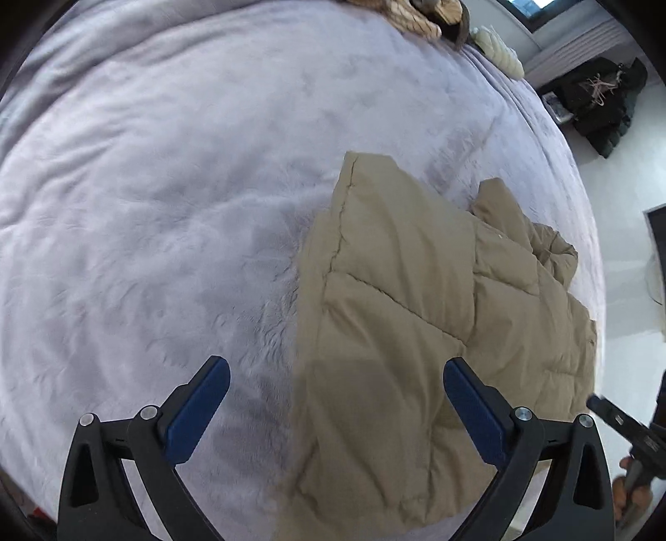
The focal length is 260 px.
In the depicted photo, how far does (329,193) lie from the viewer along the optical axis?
215 millimetres

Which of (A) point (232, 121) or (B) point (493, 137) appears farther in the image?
(B) point (493, 137)

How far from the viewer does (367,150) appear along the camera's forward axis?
0.254 metres

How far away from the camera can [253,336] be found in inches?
6.68

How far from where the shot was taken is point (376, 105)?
0.284 meters

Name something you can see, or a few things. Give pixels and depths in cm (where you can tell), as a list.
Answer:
- lilac bedspread (167, 208): 16.5 cm
- beige puffer jacket (416, 316)

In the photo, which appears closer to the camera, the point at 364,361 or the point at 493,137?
the point at 364,361

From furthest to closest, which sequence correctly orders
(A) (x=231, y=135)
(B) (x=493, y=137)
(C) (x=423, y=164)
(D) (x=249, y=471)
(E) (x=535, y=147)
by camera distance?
1. (E) (x=535, y=147)
2. (B) (x=493, y=137)
3. (C) (x=423, y=164)
4. (A) (x=231, y=135)
5. (D) (x=249, y=471)

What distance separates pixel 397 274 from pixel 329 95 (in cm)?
25.9

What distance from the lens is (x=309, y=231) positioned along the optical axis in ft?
0.654

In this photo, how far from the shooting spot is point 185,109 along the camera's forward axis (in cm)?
18.3

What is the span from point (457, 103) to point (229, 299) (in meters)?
0.510

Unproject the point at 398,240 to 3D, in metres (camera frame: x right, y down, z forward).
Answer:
(0.042, -0.029, 0.169)

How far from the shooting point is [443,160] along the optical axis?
291 millimetres

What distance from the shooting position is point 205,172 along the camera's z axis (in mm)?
182

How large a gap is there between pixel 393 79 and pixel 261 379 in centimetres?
45.2

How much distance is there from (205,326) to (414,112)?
37.8 cm

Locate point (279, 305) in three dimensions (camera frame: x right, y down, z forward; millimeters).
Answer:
(-40, 15, 182)
